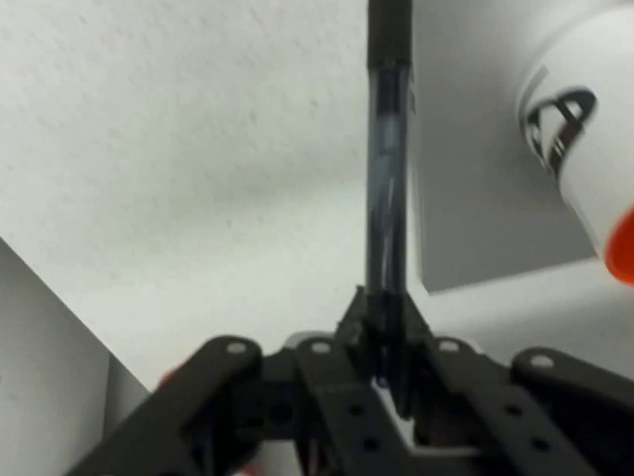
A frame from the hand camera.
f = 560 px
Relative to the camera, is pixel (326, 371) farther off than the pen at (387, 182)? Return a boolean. false
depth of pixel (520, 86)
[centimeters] Maybe 29.9cm.
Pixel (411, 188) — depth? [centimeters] Depth: 35.1cm.
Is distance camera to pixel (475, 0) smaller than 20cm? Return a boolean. false
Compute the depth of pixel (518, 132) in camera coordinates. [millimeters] Its depth is about 322mm.
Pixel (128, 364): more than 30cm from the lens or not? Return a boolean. true
